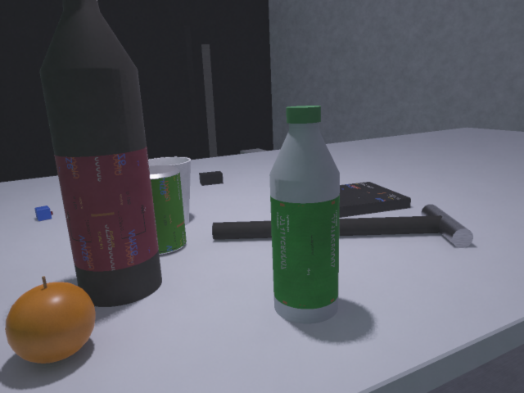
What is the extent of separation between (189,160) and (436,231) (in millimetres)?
382

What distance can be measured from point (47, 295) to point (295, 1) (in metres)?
4.15

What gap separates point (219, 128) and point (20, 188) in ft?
9.68

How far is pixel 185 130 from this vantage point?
352.0 centimetres

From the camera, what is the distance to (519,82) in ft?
9.52

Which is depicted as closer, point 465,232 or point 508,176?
point 465,232

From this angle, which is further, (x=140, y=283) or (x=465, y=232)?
(x=465, y=232)

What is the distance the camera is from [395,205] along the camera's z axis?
0.67 metres

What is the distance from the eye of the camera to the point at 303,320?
363 mm

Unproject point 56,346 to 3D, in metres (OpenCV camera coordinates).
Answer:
(-0.157, 0.115, 0.303)

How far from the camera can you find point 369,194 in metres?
0.71

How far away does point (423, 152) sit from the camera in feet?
3.96

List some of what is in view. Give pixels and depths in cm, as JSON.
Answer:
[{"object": "bottle", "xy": [101, 157], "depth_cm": 36.8}, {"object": "block", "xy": [210, 178], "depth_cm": 90.5}]

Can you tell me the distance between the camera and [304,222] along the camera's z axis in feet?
1.11

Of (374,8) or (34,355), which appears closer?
(34,355)

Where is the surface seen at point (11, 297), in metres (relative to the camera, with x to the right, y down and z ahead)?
(-0.274, 0.110, 0.433)

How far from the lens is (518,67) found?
2.89m

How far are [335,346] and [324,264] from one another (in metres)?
0.07
